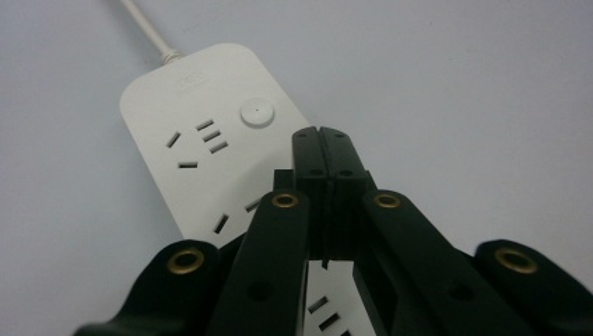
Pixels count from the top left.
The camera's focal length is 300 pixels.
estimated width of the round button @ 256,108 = 1.4 centimeters.
